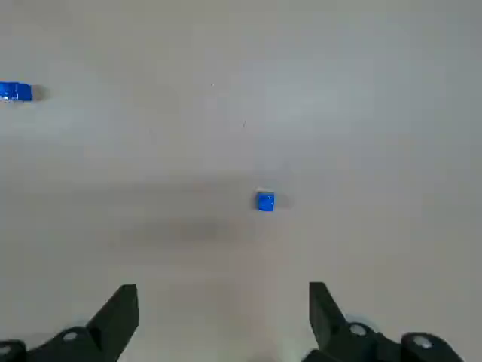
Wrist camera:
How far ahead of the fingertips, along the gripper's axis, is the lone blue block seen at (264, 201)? Around 41.7 cm forward.
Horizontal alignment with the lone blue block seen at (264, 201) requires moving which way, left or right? It's right for the lone blue block seen at (264, 201).
